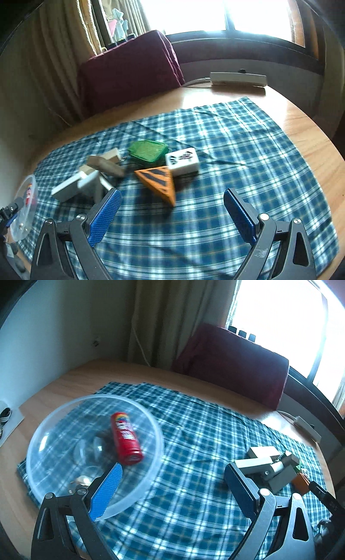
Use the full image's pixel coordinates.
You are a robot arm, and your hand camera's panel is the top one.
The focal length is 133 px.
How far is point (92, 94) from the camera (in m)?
0.469
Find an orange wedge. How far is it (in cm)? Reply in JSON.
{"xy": [158, 185], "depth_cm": 13.5}
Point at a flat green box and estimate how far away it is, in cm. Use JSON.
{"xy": [149, 152], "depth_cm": 18.7}
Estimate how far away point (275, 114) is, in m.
0.215
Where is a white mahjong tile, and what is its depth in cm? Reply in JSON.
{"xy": [183, 162], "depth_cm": 16.3}
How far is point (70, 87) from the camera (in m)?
0.478
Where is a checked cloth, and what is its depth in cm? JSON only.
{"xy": [226, 151], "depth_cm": 18.2}
